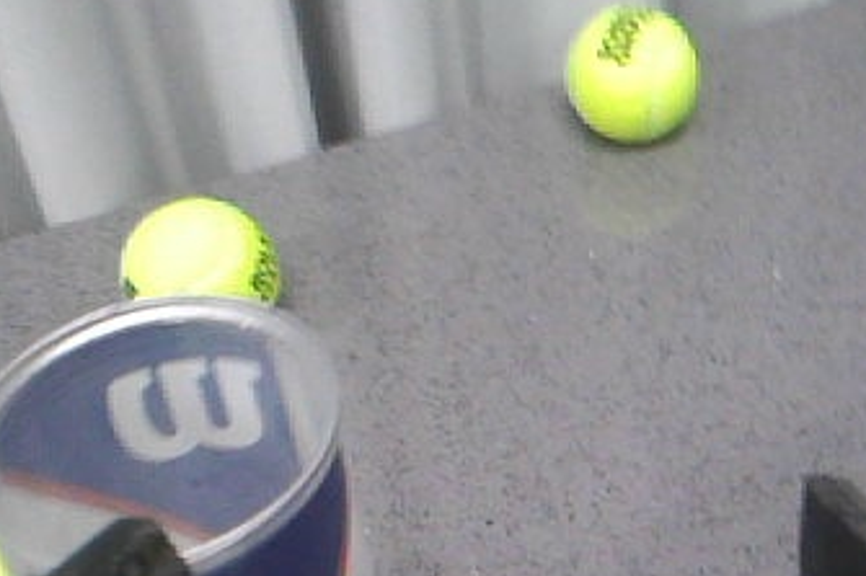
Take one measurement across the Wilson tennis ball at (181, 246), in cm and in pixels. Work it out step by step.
Real size: about 6.3 cm
Edges: (125, 245), (275, 250)
Size in pixels = sqrt((275 - 125)^2 + (250 - 245)^2) = 150 px
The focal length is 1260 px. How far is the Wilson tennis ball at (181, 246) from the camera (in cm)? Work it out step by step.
Distance from the camera = focal length * real size / size in pixels = 1260 * 6.3 / 150 = 52.9 cm
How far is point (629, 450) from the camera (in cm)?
51.3
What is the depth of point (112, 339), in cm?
27.8
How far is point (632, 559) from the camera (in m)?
0.473
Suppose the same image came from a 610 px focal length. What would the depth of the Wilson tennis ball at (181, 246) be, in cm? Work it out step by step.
Distance from the camera = focal length * real size / size in pixels = 610 * 6.3 / 150 = 25.6 cm
